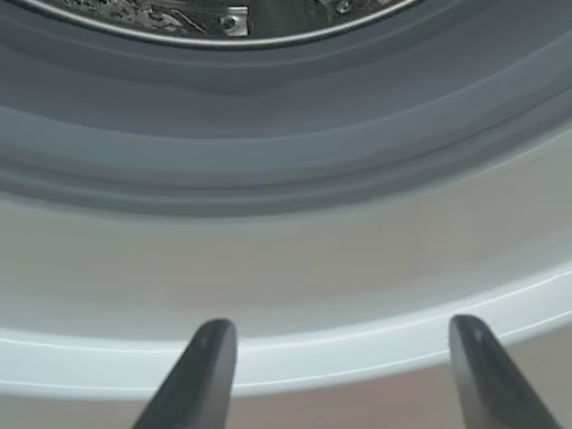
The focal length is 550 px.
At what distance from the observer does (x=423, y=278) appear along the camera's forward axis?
19.8 cm

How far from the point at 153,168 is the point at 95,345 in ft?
0.257

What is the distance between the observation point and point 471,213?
7.17 inches

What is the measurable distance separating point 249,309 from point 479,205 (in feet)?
0.299

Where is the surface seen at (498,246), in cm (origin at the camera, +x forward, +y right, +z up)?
(19.0, 7.5, -1.1)

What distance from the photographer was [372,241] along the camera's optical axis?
189mm

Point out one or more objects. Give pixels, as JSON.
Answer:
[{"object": "grey rubber ring", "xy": [291, 135]}]

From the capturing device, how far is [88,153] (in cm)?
16.1

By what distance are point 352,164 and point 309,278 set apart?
51mm

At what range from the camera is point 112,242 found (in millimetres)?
184

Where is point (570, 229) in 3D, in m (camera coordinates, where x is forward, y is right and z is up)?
(0.185, 0.099, -0.005)

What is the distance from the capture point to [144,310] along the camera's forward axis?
0.662 ft

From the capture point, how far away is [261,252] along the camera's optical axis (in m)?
0.191

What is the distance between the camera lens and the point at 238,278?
0.649 ft

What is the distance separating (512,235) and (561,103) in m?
0.052
